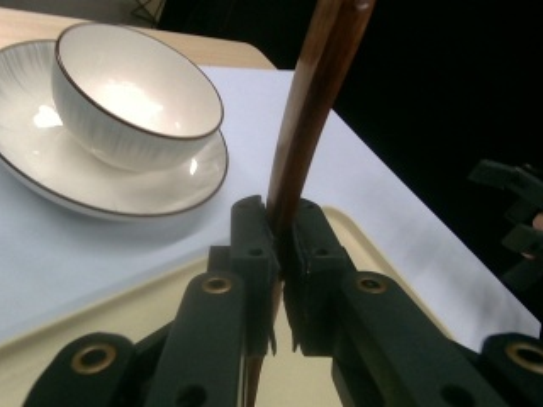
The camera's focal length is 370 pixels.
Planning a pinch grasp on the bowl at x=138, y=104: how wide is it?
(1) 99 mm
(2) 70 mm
(1)
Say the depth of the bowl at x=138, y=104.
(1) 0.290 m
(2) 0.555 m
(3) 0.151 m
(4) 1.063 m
(1)
